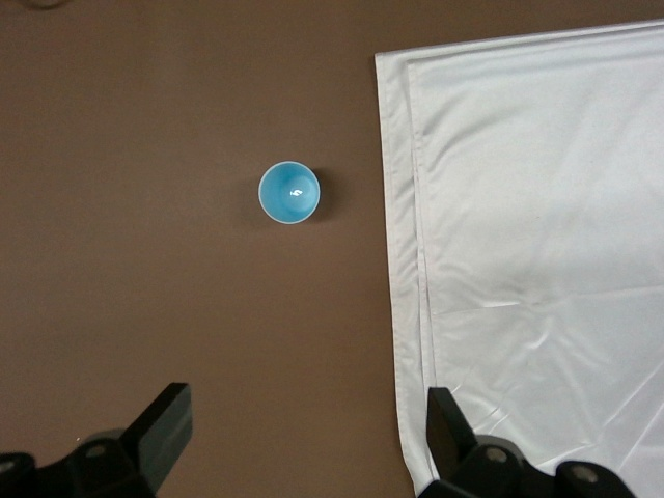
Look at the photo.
How far should I advance the hand so its fingertips are level with the blue cup at pixel 288,189?
424 millimetres forward.
How far do the fingertips need to slide left or right to match up with the blue cup at pixel 288,189?
57 millimetres left or so.
